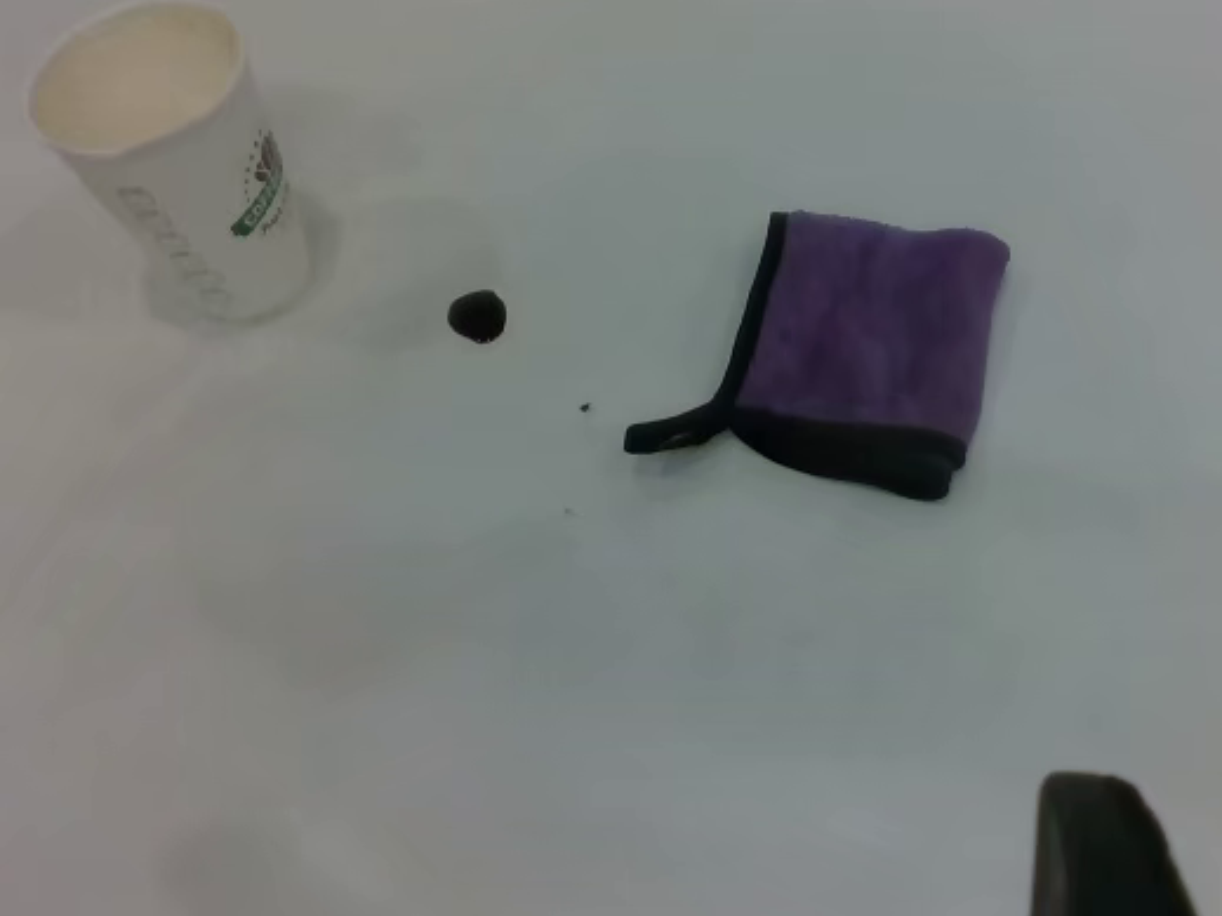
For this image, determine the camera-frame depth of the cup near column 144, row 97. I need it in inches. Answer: 23.1 inches
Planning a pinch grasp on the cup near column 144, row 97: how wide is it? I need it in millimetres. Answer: 71 millimetres
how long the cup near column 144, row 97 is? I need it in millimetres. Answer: 134 millimetres
